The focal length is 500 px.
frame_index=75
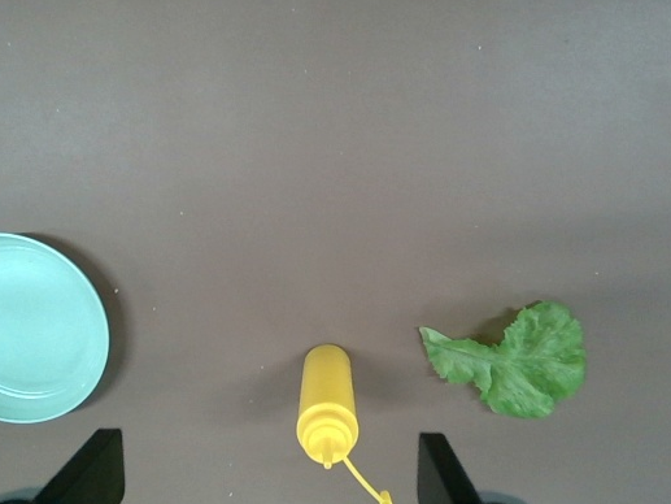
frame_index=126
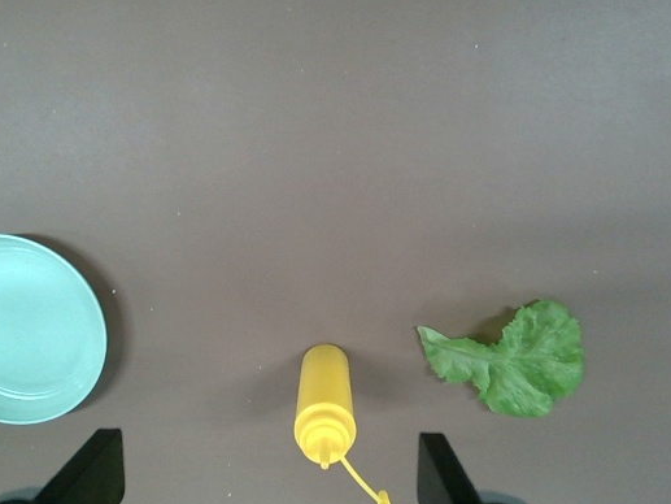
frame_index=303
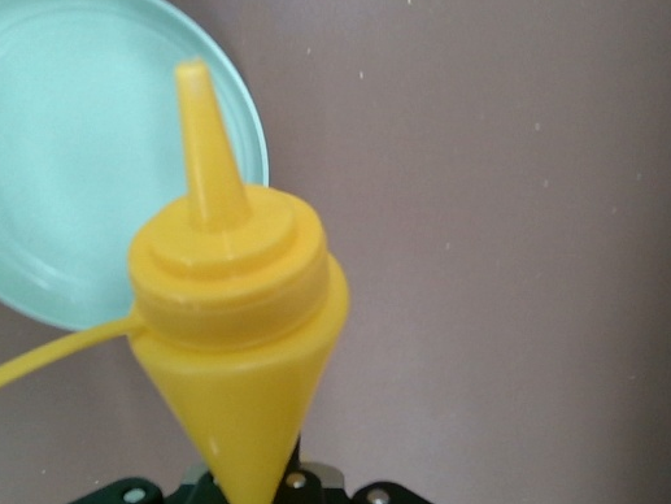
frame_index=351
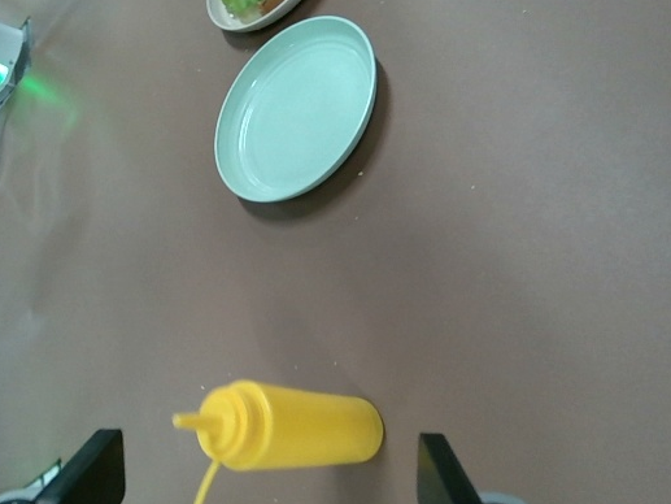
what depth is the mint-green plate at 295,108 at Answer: approx. 520 mm
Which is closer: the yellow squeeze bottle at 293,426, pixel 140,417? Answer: the yellow squeeze bottle at 293,426
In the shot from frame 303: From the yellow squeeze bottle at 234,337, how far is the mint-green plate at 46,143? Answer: approx. 215 mm
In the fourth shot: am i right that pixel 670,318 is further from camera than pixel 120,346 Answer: nope
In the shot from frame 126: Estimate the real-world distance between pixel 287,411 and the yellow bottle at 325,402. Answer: approx. 156 mm
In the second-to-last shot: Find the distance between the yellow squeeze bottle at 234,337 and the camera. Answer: approx. 148 mm
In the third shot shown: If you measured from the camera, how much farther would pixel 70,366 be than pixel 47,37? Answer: approx. 80 mm
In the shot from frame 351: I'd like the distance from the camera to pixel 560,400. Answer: approx. 316 mm
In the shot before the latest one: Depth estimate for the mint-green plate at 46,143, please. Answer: approx. 285 mm
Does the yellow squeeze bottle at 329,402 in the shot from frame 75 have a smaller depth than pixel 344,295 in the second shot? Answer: yep
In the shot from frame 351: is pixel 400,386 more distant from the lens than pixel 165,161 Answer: nope
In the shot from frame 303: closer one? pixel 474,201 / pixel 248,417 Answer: pixel 248,417
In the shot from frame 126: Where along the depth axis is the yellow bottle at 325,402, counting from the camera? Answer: approx. 384 mm
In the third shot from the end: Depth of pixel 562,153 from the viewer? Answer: approx. 482 mm
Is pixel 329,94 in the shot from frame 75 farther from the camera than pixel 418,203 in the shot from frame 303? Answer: yep
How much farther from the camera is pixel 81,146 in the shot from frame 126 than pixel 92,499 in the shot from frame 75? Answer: 346 mm
